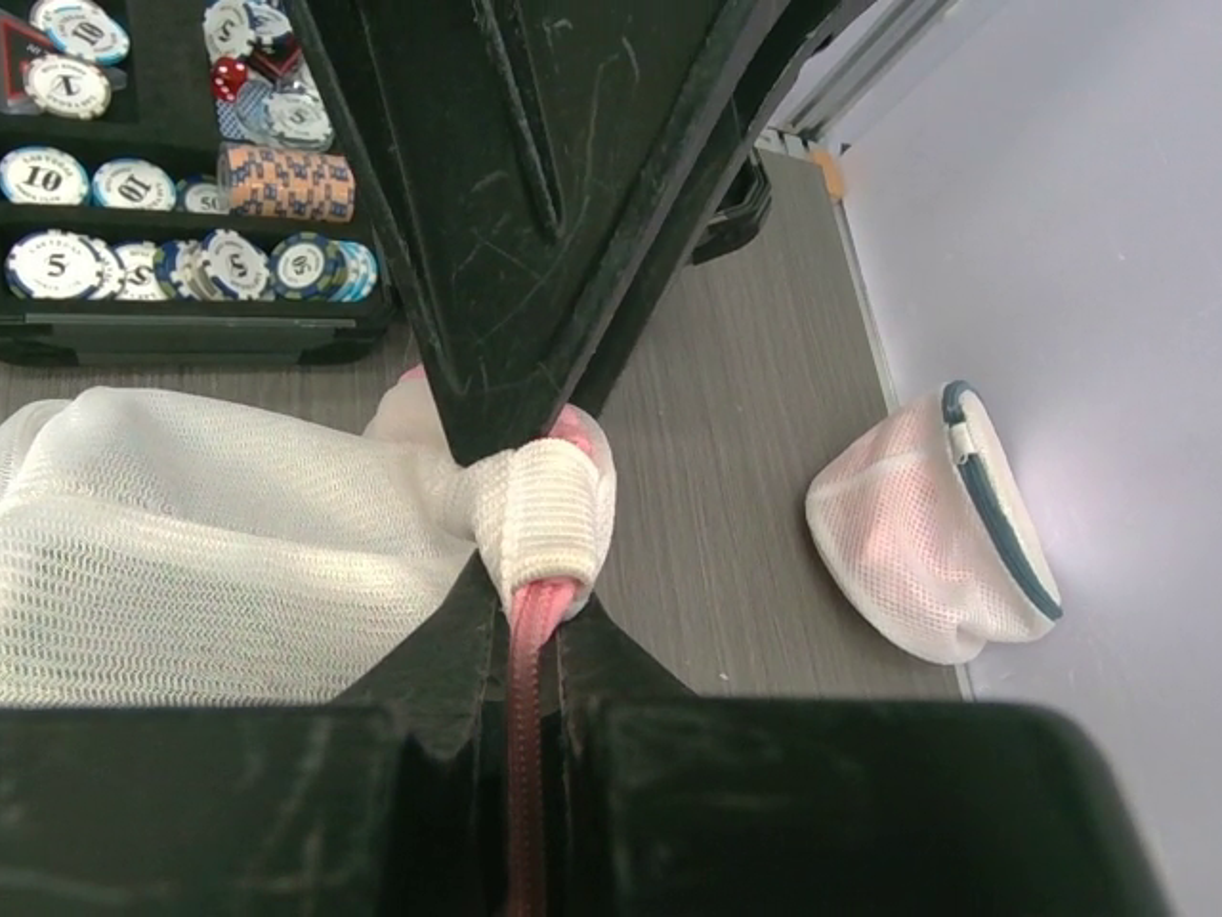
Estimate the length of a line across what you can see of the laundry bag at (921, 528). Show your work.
Physical size: about 16.6 cm
Opposite edges: (880, 424), (973, 657)
Size in the image = sqrt((973 - 880)^2 + (657 - 424)^2) = 251 px
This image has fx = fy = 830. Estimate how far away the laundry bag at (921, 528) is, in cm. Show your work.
Depth = focal length * physical size / size in the image = 830 * 16.6 / 251 = 54.9 cm
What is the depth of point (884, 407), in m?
0.689
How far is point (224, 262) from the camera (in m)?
0.428
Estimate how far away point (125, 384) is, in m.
0.442
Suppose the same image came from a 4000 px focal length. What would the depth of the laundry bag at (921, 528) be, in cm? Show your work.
Depth = focal length * physical size / size in the image = 4000 * 16.6 / 251 = 264.5 cm
